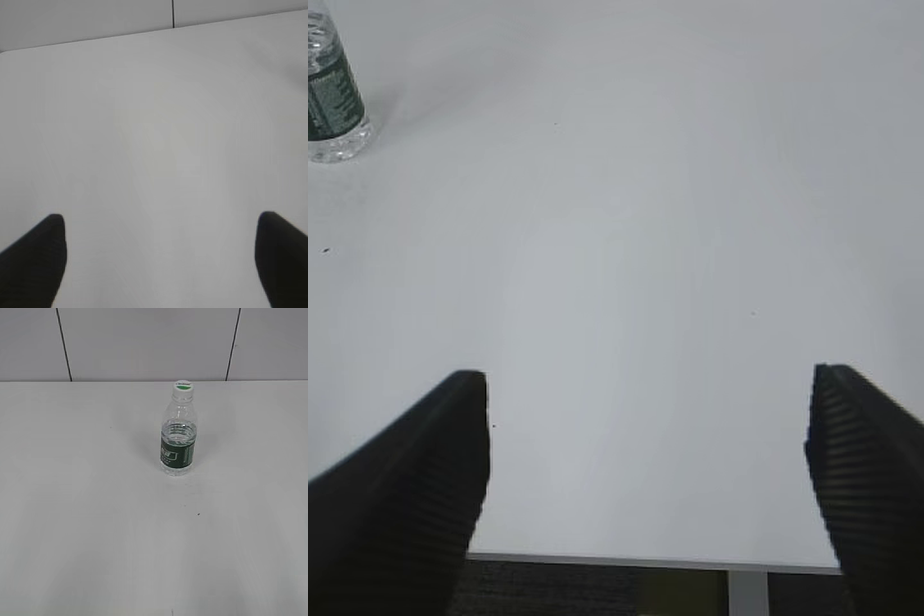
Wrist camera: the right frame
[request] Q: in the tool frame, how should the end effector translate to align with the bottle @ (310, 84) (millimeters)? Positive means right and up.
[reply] (-218, +21)
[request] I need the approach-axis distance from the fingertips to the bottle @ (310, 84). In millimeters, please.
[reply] 340
